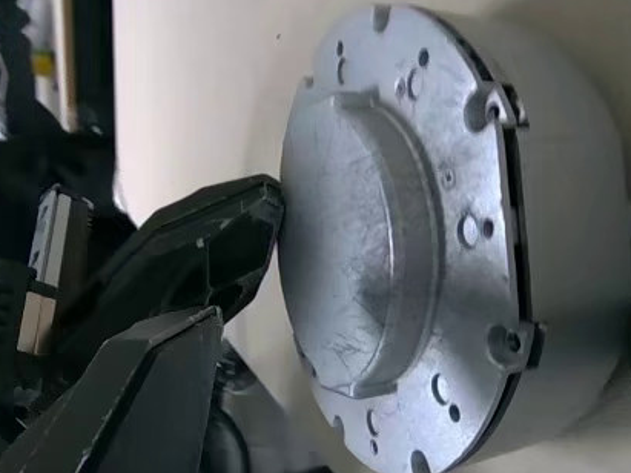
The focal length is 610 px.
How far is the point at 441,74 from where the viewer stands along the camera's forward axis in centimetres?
8.9

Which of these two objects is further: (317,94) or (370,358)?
(317,94)

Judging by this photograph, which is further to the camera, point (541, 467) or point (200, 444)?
point (541, 467)

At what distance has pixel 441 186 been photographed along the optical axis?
91mm

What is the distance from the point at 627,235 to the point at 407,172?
1.33 inches

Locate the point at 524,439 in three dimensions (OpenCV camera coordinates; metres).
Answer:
(0.034, 0.033, 0.095)

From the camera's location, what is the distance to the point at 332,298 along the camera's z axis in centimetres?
11.6

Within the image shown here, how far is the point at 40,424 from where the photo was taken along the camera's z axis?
0.07 metres

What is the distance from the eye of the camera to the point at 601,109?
9.2cm

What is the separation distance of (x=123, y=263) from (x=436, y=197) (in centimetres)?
8.7

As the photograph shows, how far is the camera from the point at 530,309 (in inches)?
3.14

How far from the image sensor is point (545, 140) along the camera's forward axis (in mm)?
80

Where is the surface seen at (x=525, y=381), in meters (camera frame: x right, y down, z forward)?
(0.030, 0.021, 0.085)

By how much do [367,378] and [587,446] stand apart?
1.77 inches

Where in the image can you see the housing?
[558,224]

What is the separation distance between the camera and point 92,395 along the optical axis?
2.72 inches

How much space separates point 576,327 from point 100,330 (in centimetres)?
10.9

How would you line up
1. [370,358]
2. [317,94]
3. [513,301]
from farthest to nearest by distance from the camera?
[317,94], [370,358], [513,301]
